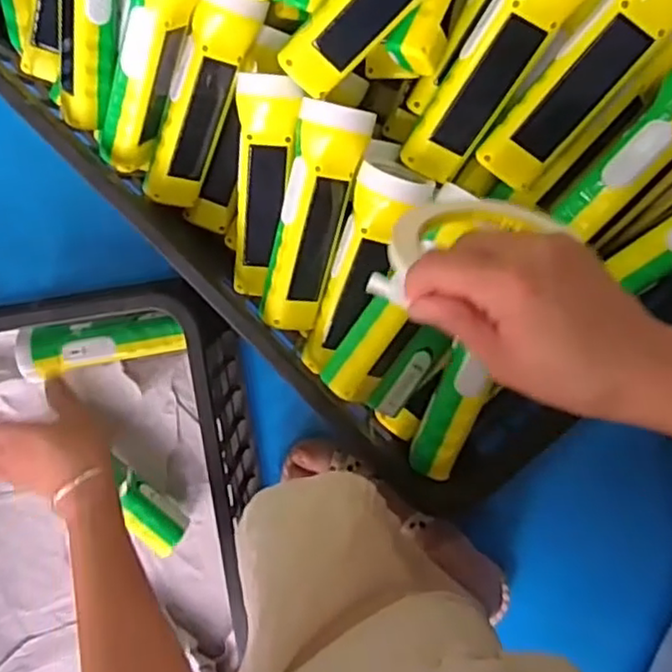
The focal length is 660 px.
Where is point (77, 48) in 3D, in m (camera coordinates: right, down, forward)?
(-0.185, -0.206, 0.440)

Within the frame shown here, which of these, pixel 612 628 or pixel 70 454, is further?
pixel 612 628

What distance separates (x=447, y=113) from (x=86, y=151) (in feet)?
0.866

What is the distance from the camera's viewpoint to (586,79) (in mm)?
411

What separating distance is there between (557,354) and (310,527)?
163 millimetres

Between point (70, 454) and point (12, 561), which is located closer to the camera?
point (70, 454)

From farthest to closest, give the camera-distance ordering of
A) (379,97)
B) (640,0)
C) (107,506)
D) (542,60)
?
(379,97)
(107,506)
(542,60)
(640,0)

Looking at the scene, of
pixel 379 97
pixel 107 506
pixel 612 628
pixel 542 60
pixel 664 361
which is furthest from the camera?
pixel 612 628

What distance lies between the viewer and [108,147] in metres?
0.479

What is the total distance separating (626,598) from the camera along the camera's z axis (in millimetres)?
643

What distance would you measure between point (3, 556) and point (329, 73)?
0.563 meters

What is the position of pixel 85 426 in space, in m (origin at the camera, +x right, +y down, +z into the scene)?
(-0.192, 0.069, 0.496)

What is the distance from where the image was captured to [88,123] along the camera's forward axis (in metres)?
0.469

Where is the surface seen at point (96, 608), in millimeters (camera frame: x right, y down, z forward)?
(-159, 178, 440)

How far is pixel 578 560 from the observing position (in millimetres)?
642

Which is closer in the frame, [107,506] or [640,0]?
[640,0]

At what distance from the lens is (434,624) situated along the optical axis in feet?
1.044

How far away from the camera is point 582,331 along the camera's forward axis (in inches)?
11.19

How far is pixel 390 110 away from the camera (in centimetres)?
51.7

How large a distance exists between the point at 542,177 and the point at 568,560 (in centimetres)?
36.9

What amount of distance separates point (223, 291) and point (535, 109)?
0.244 metres

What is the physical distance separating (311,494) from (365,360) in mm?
121

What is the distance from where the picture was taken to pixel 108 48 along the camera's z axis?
450 mm
